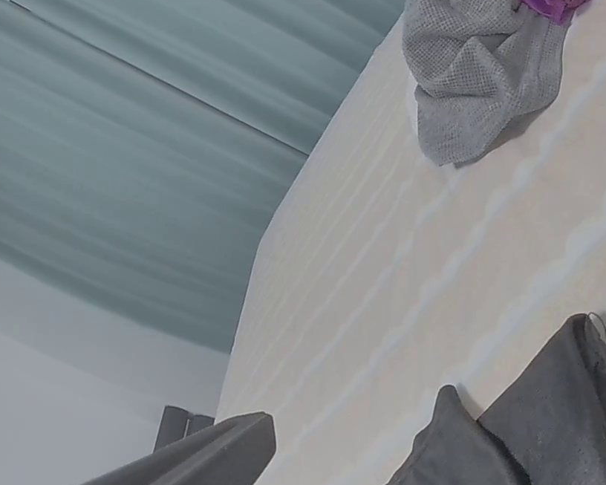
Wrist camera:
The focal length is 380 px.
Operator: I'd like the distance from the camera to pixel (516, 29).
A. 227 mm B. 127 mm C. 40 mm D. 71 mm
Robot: A.
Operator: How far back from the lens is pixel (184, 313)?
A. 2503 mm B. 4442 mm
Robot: A.
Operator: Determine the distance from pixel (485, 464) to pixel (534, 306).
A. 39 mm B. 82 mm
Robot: B.
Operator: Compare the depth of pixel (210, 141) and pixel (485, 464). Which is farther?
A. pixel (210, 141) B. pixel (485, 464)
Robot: A.
